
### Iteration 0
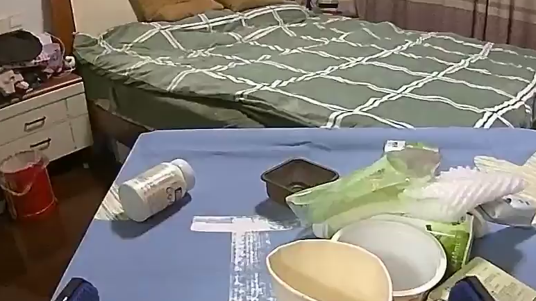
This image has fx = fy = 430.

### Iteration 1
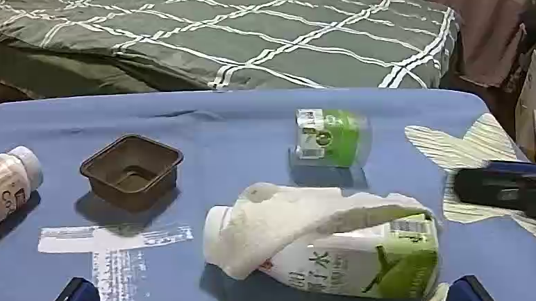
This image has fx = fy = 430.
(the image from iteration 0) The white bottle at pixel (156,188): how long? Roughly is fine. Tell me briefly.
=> Somewhere around 9 centimetres.
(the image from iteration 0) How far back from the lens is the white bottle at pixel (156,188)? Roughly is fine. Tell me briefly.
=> Estimated at 44 centimetres.
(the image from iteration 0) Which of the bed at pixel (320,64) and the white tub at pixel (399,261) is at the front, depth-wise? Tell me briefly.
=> The white tub is nearer.
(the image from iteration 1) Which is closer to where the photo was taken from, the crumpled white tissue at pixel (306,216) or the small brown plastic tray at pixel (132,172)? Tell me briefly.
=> Going with the crumpled white tissue.
